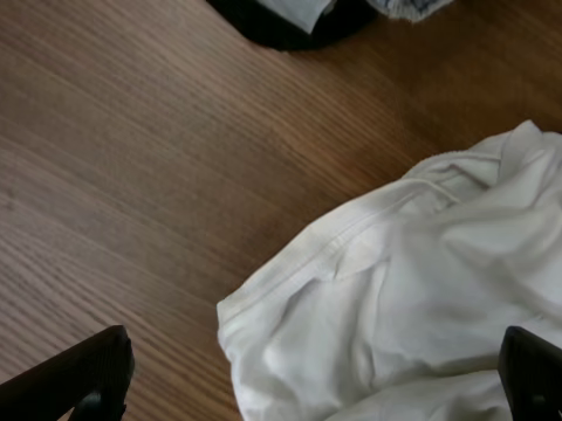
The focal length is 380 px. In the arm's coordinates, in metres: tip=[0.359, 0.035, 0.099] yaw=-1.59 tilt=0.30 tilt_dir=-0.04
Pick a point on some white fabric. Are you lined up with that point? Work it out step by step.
White fabric: at (460, 255)
Spot straight below the gripper: (316, 246)
Offset right in the image: about 0.072 m
Offset up in the image: about -0.002 m
Image right, in the arm's axes = (cos(yaw), sin(yaw)) = (cos(-1.59), sin(-1.59)) = (-0.019, -1.000)
Image up, in the arm's axes = (-sin(yaw), cos(yaw)) = (1.000, -0.019)
Move = offset right * image right + offset up * image up = 0.072 * (-0.019, -1.000) + (-0.002) * (1.000, -0.019) = (-0.003, -0.072) m
Goal = tip + move = (0.359, 0.035) + (-0.003, -0.072) = (0.356, -0.037) m
Length of the move = sqrt((-0.003)^2 + (-0.072)^2) = 0.072 m
Lined up (within 0.02 m)? 0.072 >= 0.02, so no
